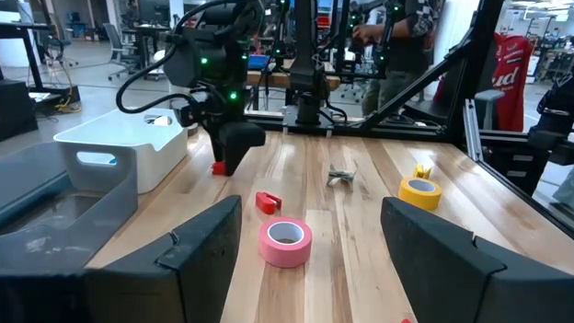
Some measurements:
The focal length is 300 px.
1. In this image, which is closer: the point at (222, 192) or the point at (92, 60)? Answer in a sentence.
The point at (222, 192) is closest.
2. In this image, which is closer: the point at (297, 122) or the point at (393, 168)? Answer in a sentence.
The point at (393, 168) is closest.
3. In this image, which is closer: the point at (132, 258) or the point at (59, 79)? Answer in a sentence.
The point at (132, 258) is closest.
4. What's the depth to the point at (235, 69) in cm? Answer in a sentence.
The camera is 44.1 cm from the point at (235, 69).
5. how far away is the point at (393, 168) from the point at (92, 60)
Give it in cm. Tell me briefly.
Estimated: 589.4 cm.
